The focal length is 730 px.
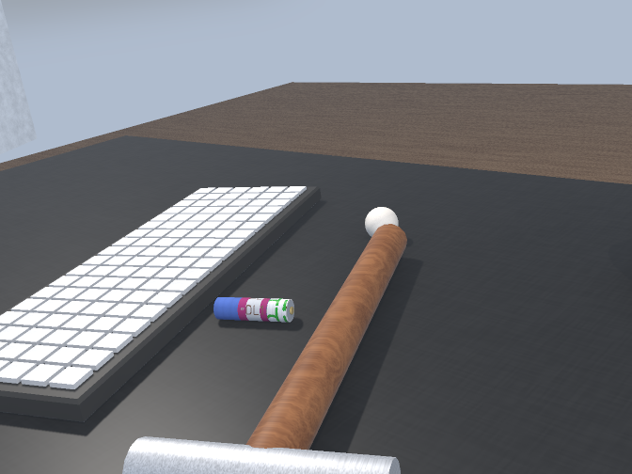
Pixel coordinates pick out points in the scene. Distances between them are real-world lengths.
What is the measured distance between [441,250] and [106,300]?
23.6 cm

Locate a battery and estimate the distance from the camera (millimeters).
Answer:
[254,308], 451 millimeters

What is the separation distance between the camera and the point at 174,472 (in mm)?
291

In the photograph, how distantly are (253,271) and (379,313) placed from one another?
0.13 metres

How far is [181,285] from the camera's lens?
485 millimetres

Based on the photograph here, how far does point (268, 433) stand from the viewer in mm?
302

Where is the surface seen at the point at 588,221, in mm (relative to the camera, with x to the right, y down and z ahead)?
(205, -12, 546)

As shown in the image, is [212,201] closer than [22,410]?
No

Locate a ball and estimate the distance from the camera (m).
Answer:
(379, 219), 0.549 m

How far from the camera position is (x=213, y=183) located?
78.7cm

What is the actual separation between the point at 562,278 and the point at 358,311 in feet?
0.47

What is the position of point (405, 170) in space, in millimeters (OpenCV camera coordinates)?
(91, -67, 740)

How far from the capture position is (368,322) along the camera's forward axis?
414 millimetres

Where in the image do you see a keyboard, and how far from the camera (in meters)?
[110,308], 0.467 meters

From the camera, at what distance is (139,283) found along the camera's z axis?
0.50 m

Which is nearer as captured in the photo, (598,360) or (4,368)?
(598,360)

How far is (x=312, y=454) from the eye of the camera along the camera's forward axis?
283 millimetres

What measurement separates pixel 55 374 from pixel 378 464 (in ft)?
0.67

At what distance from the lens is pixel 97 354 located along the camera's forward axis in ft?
1.34

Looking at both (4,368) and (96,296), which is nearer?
(4,368)
